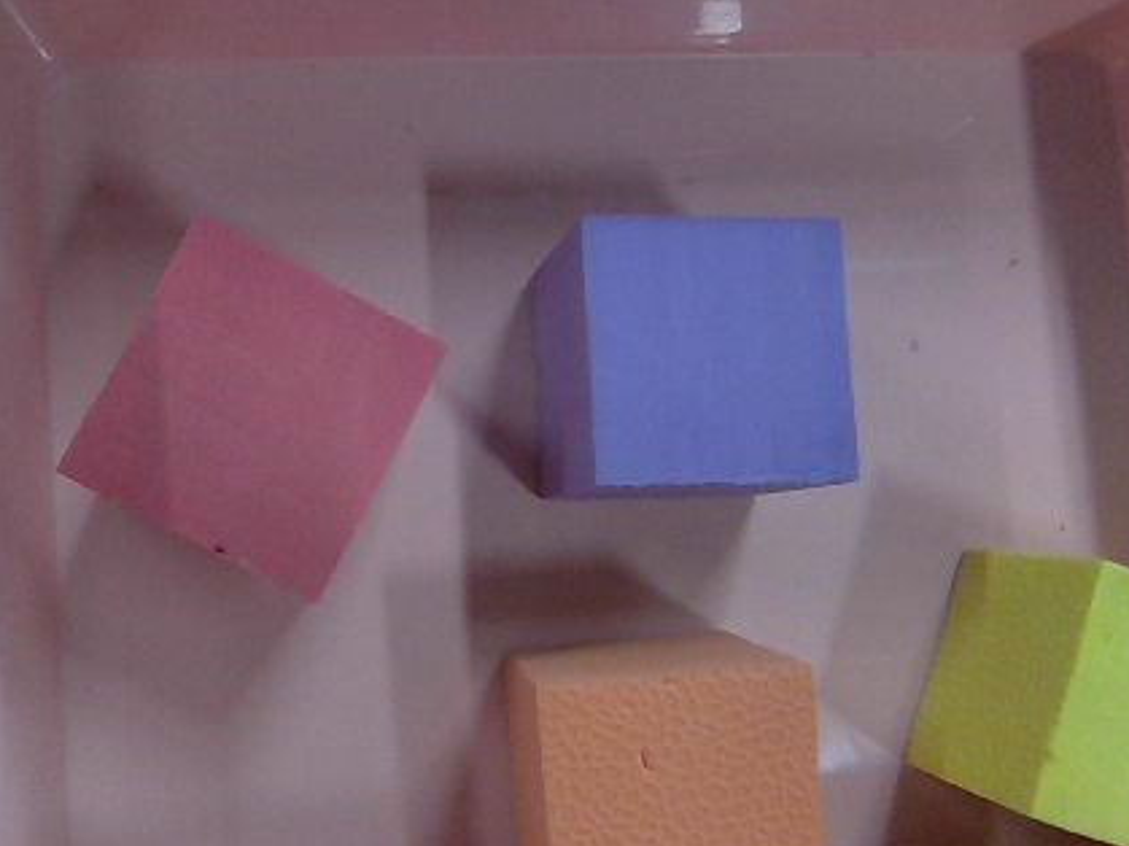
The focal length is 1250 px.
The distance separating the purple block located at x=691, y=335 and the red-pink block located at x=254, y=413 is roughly 0.099 metres.
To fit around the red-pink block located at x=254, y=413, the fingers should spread 0.062 metres.
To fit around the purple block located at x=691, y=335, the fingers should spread 0.075 metres.
